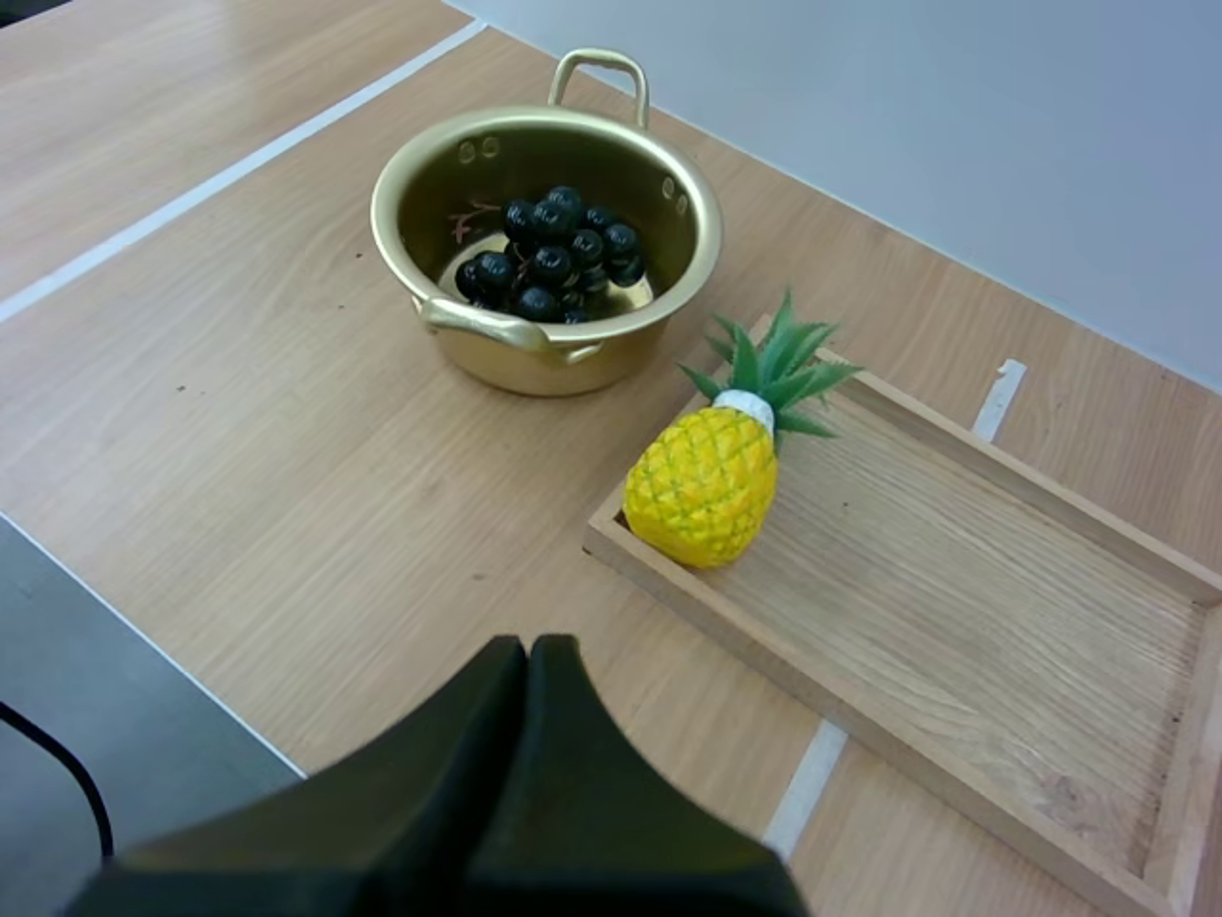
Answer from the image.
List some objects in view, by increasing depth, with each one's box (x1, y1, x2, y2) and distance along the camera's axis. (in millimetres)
1. yellow toy pineapple: [624, 292, 859, 567]; 287 mm
2. wooden tray: [586, 374, 1222, 917]; 326 mm
3. black grape bunch: [456, 185, 645, 325]; 357 mm
4. gold metal pot: [370, 50, 722, 395]; 384 mm

